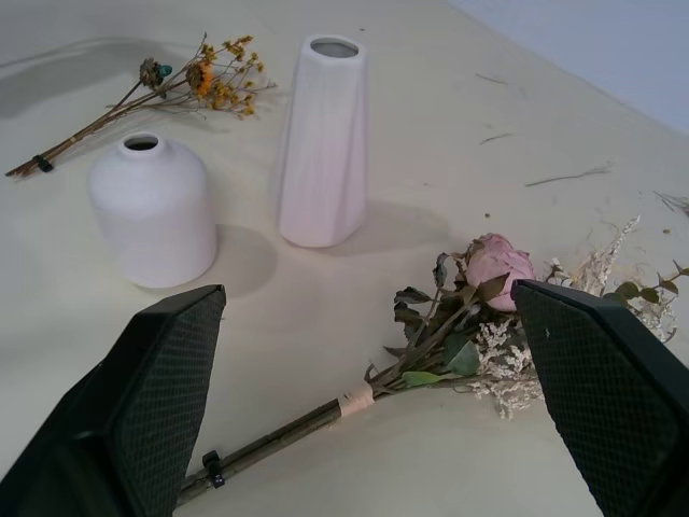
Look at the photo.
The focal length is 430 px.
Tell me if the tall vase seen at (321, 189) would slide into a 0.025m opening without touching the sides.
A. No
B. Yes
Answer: A
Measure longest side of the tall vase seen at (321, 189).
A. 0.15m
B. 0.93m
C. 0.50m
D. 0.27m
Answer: A
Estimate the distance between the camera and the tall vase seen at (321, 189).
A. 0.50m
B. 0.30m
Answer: B
